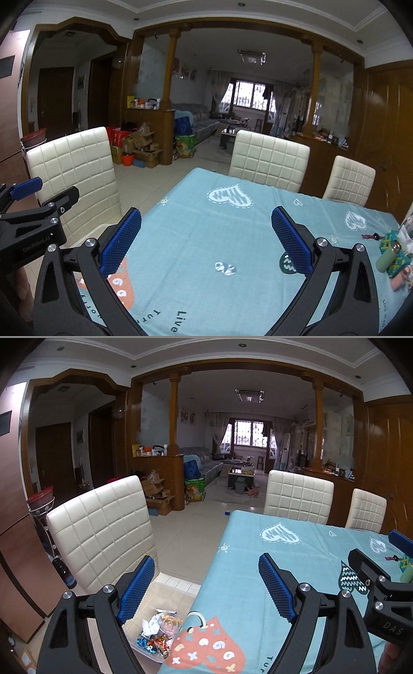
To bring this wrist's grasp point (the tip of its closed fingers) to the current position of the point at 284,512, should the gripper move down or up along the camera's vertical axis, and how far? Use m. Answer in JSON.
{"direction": "up", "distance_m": 0.038}

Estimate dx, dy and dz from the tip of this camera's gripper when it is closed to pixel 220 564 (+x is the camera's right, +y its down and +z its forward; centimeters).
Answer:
(3.8, 10.5, 29.7)

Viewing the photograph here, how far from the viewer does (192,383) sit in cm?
255.8

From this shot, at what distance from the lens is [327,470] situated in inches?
67.49

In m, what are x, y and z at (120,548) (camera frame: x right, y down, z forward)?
(-0.311, 0.123, 0.498)

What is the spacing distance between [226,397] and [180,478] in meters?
3.01

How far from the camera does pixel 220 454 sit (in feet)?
17.45

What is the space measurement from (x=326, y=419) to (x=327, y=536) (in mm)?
2498

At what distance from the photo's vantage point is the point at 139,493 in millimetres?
561

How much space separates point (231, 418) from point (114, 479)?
4.56 m

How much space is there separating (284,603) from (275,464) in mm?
5745

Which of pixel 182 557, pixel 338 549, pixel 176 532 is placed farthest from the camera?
pixel 176 532

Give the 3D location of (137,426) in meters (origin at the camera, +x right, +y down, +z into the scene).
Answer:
(-1.161, -1.463, 2.206)

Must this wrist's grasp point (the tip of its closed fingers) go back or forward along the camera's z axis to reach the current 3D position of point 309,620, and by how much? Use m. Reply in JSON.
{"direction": "back", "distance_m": 0.083}

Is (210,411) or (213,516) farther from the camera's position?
(210,411)

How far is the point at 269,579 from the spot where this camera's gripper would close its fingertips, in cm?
5.7

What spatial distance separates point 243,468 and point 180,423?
80.90 inches

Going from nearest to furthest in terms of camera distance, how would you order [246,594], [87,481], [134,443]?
[246,594]
[134,443]
[87,481]

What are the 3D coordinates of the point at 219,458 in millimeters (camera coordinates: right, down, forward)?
(407, -1938, 5331)

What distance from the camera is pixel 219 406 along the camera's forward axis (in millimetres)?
4367

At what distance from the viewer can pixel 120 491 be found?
48.7 centimetres

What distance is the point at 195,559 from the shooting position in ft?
4.99

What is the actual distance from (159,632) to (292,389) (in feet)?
13.27

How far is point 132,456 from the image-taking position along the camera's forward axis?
2284mm

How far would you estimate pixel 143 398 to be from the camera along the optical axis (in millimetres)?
2076

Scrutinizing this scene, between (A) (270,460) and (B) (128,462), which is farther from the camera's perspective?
(A) (270,460)

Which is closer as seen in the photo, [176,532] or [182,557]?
[182,557]
